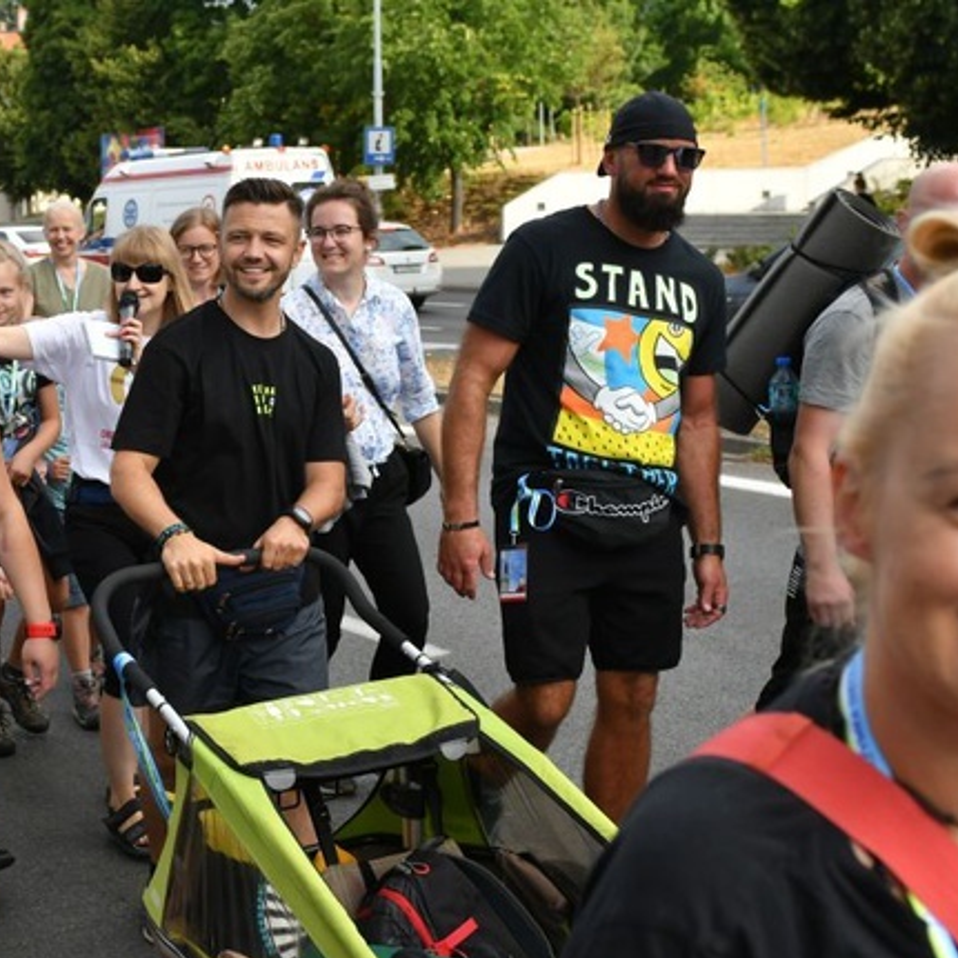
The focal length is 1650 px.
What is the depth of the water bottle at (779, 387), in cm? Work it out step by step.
Endpoints: (786, 356), (780, 419)
Physical size ≈ 18.3 cm
Size in pixels = √((786 − 780)² + (419 − 356)²) = 63 px
Depth = focal length × physical size ÷ size in pixels = 1650 × 18.3 ÷ 63 = 479.3 cm
